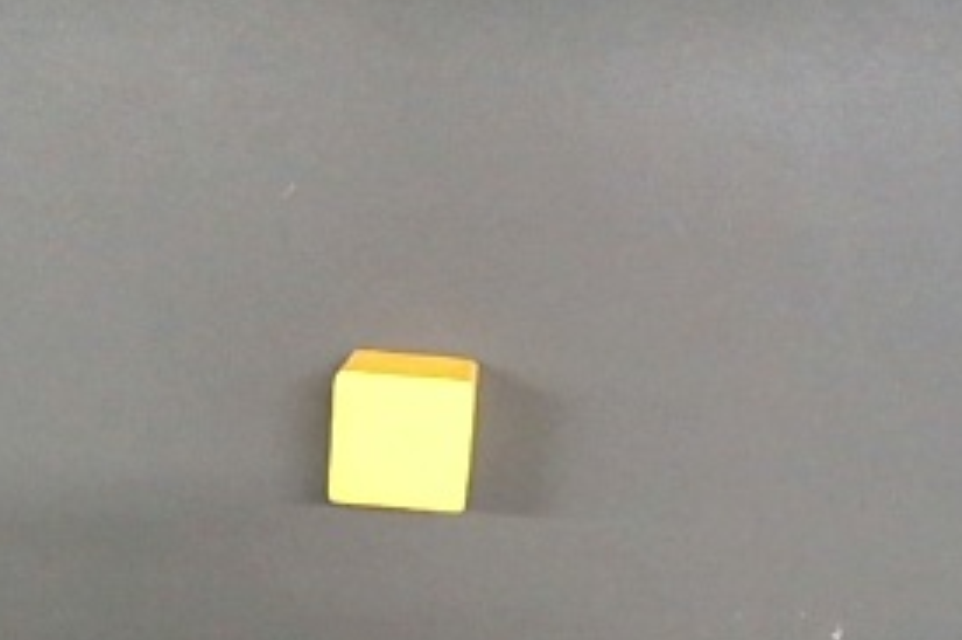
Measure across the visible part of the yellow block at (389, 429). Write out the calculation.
Actual size ≈ 5.0 cm
Edge pixels: (334, 425), (470, 436)
Size in the image = √((470 - 334)² + (436 - 425)²) = 136 px
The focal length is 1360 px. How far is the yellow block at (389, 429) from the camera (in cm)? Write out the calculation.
Distance = focal length × actual size / size in the image = 1360 × 5.0 / 136 = 50.0 cm
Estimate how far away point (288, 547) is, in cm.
55.9
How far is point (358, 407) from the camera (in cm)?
49.4
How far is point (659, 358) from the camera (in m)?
0.542
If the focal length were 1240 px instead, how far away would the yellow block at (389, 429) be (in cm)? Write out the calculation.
Distance = focal length × actual size / size in the image = 1240 × 5.0 / 136 = 45.6 cm
